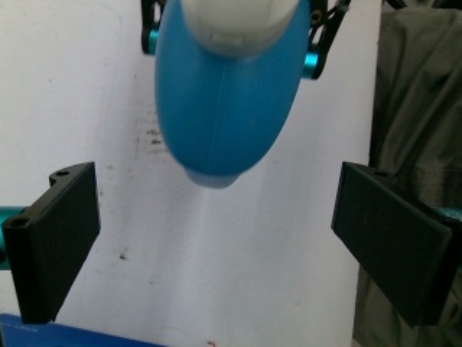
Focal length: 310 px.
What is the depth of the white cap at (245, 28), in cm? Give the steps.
True span ≈ 2.5 cm
Opposite edges: (189, 28), (285, 28)
Span in pixels = 285 - 189 = 96 px
Depth = focal length * true span / span in pixels = 310 * 2.5 / 96 = 8.1 cm
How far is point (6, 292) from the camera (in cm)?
36.0
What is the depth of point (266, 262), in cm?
34.4
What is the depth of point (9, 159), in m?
0.374
